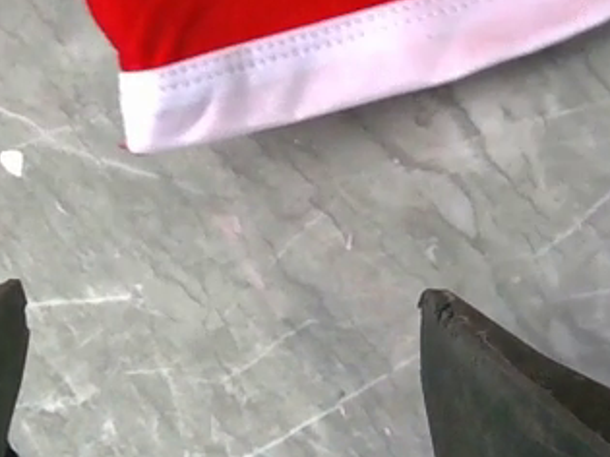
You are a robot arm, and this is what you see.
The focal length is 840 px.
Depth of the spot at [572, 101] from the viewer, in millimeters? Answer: It's 185 mm away.
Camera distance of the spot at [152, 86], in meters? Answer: Around 0.188 m.
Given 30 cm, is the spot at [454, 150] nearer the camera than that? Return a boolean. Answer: True
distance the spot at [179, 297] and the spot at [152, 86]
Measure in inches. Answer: I'd say 3.1 in.
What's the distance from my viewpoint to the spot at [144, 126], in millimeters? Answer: The spot at [144, 126] sits about 192 mm away.
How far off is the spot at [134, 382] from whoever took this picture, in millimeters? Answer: Estimated at 262 mm.
